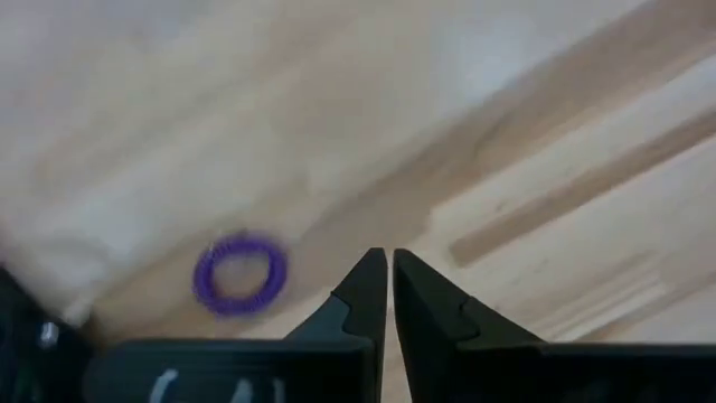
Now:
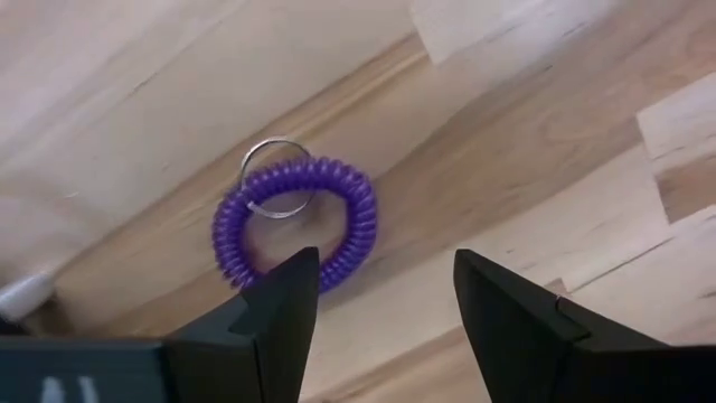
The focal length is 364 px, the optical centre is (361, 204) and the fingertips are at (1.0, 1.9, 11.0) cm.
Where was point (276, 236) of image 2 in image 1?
[230, 281]
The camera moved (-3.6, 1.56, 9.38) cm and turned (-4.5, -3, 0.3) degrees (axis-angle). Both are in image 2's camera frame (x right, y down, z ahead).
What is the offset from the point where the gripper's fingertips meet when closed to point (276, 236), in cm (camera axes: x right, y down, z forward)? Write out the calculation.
Same point in image 1: (230, 281)
Lens distortion: small, but the shift is too small to rely on once the turn is undone
Depth by eye ≈ 12.6 cm
Right of the camera = (x - centre x) * depth / focal length = (276 - 361) * 12.6 / 364 = -2.9 cm
Down from the camera = (y - centre y) * depth / focal length = (236 - 204) * 12.6 / 364 = 1.1 cm
From the fingertips = (right, down, depth) - fingertips = (-2.9, 1.1, 12.6) - (1.0, 1.9, 11.0) = (-3.9, -0.8, 1.6) cm
Between the fingers? no
